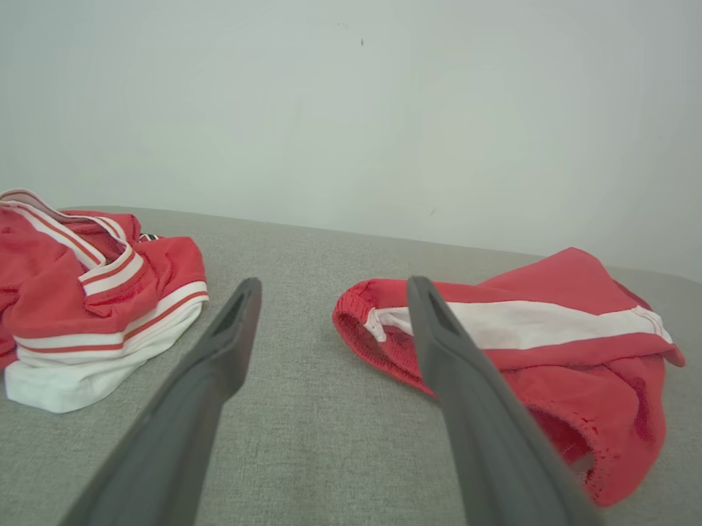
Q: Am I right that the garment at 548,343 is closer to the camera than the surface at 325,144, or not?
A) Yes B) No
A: A
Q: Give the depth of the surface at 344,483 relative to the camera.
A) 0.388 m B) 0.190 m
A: B
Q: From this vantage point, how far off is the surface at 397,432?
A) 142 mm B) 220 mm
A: B
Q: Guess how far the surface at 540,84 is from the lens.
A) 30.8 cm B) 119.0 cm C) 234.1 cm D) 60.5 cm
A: D
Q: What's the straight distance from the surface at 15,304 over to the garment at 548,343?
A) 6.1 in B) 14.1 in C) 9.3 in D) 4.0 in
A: B
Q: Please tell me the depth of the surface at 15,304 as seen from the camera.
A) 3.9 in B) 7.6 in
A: B
